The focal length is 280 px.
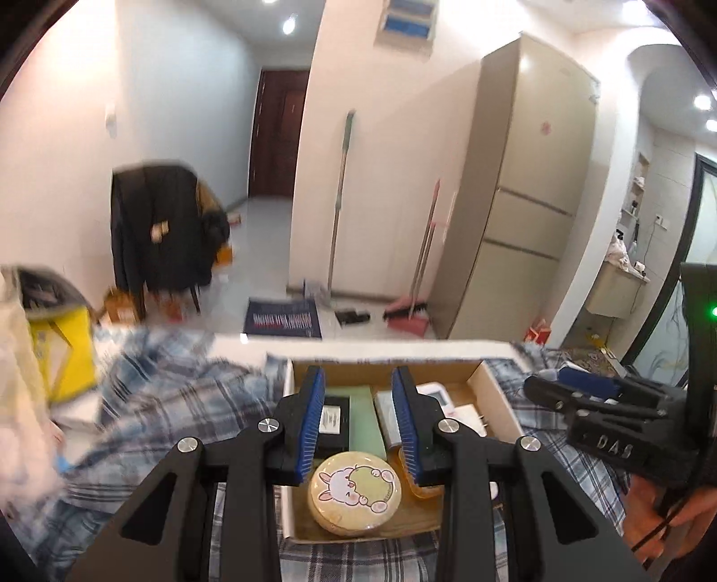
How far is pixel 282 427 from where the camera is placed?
0.076 metres

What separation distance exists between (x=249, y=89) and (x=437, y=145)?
3159mm

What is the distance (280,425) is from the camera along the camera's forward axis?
0.076 meters

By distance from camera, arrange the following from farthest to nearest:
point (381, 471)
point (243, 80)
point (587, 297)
point (243, 80) → point (587, 297) → point (381, 471)

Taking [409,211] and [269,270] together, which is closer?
[409,211]

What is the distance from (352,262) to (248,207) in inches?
102.19

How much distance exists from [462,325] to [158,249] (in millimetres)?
1563

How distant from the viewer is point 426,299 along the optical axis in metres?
1.825

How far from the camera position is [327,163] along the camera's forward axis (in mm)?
1374

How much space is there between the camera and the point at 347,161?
1.373 metres

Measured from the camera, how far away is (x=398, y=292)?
180.8 cm

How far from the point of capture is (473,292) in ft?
4.171

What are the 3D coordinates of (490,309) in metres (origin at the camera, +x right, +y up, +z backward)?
(0.687, -0.035, -1.324)

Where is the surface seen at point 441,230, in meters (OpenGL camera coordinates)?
(0.506, 0.436, -1.583)

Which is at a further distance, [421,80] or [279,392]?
[421,80]

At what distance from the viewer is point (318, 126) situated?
4.149 feet

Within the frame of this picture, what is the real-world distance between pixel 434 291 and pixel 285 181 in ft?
10.151
